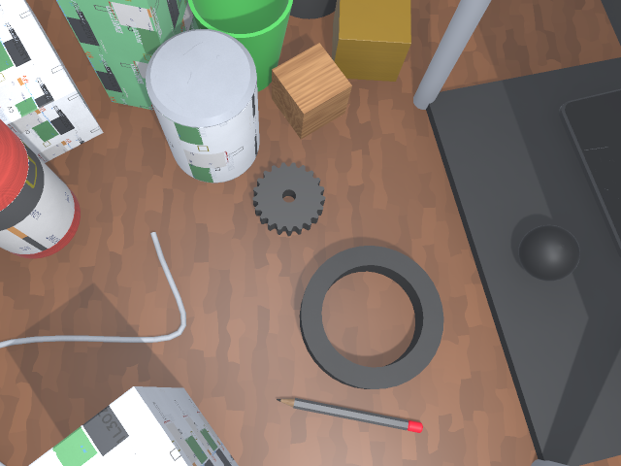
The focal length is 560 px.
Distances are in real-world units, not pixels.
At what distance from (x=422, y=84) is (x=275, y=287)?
207 millimetres

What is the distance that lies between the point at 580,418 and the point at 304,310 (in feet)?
0.72

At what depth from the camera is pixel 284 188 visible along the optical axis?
452mm

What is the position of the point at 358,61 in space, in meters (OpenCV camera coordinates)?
(0.040, -0.144, 0.474)

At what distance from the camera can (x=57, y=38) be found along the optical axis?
492 mm

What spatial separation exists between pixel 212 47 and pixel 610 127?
0.34m

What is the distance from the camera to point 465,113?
1.598 feet

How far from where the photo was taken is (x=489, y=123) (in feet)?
1.59

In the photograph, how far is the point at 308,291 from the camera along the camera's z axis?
0.42m

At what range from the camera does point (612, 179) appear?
0.47 meters

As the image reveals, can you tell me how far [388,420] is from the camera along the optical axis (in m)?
0.42

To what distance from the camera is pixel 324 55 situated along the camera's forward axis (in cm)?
45.2

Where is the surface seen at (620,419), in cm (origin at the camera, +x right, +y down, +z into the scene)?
(22.9, 13.8, 42.6)

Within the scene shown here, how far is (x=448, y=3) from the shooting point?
0.53 metres

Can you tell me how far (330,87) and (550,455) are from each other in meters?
0.32

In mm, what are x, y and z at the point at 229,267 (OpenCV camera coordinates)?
(-65, 28, 447)
